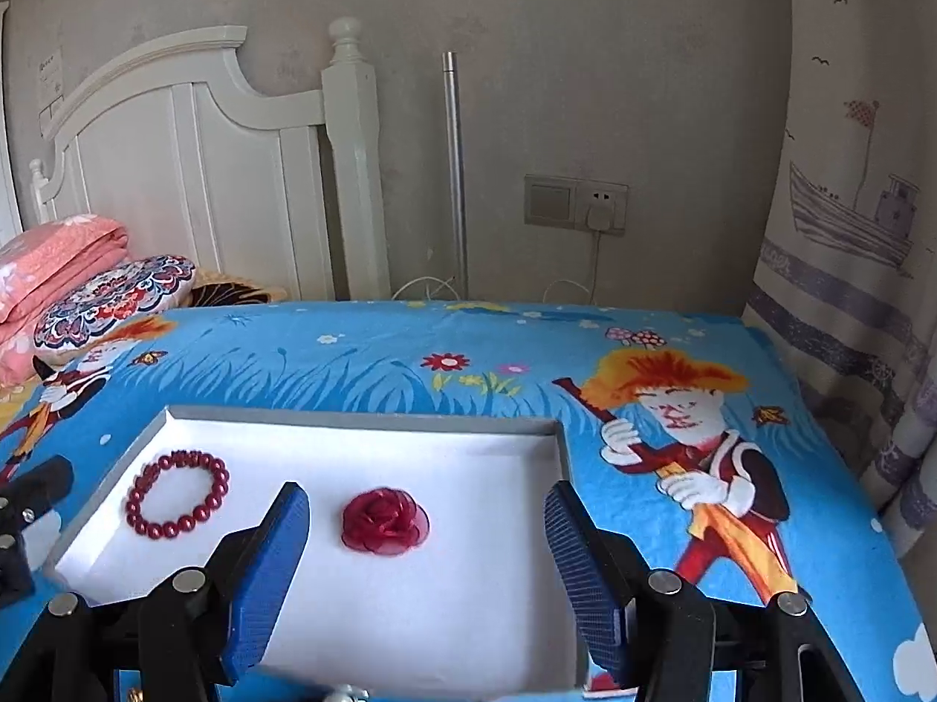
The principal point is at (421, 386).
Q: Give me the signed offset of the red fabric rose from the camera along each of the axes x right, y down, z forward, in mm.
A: (-22, 73, 230)
